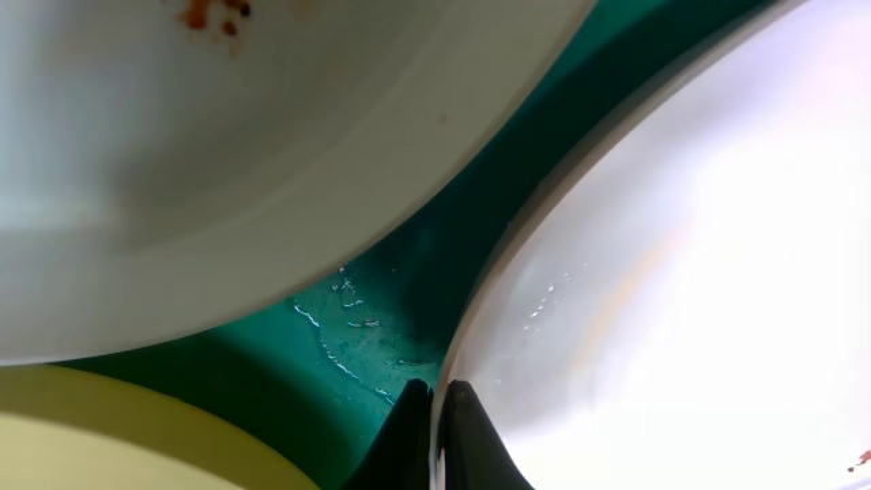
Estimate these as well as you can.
(1) To set a sponge in the opposite half of the image from the part of the white plate at (219,155), should the robot put it in the left or right half?
Solution: Right
(2) Pushing it away from the image centre, which direction does the yellow plate at (98,434) go: right or left?
Solution: Left
